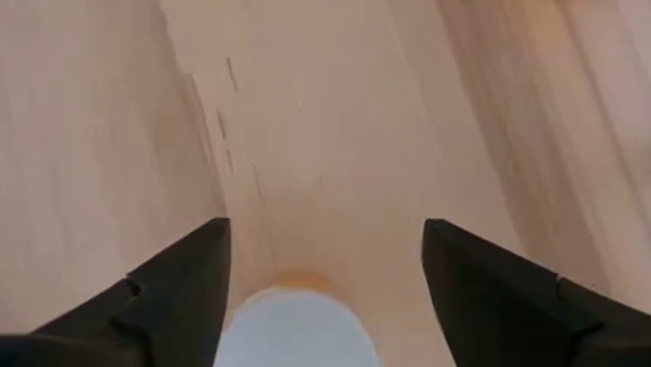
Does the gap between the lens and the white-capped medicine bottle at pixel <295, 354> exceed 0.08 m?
yep
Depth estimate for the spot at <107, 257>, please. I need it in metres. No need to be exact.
0.19 m
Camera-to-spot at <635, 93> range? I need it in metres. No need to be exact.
0.20 m
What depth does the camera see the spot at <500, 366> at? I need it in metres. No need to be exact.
0.08 m
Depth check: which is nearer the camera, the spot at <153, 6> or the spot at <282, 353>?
the spot at <282, 353>
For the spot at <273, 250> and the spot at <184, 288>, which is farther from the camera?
the spot at <273, 250>
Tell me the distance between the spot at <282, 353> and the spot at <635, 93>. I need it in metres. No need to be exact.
0.18 m
